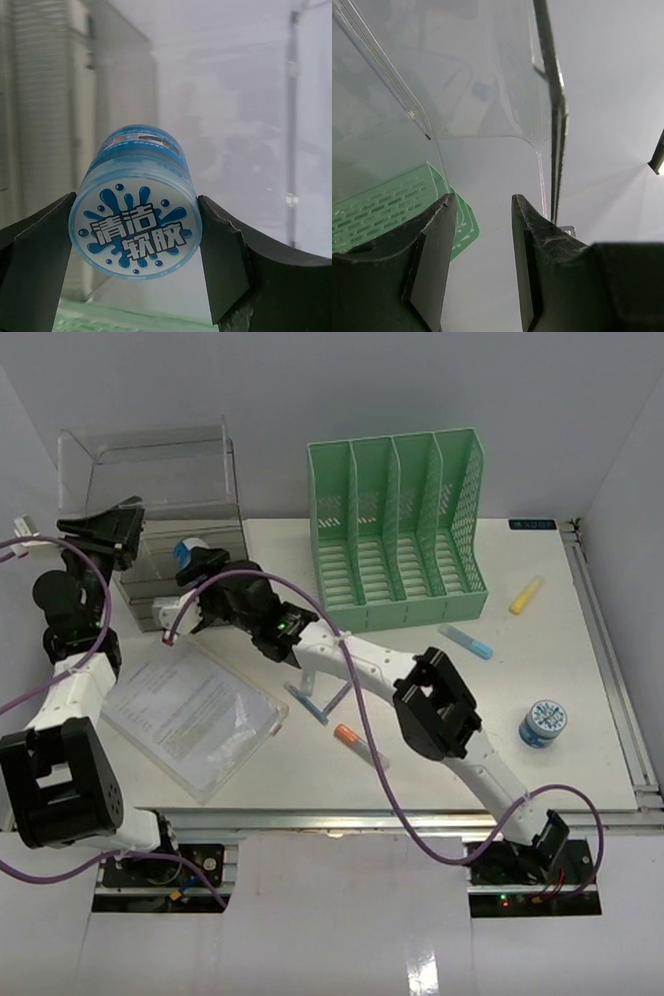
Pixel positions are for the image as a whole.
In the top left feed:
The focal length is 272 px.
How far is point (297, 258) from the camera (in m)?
0.064
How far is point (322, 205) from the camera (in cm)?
39.7
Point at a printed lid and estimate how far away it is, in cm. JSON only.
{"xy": [135, 236], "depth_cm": 13.0}
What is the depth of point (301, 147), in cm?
39.2
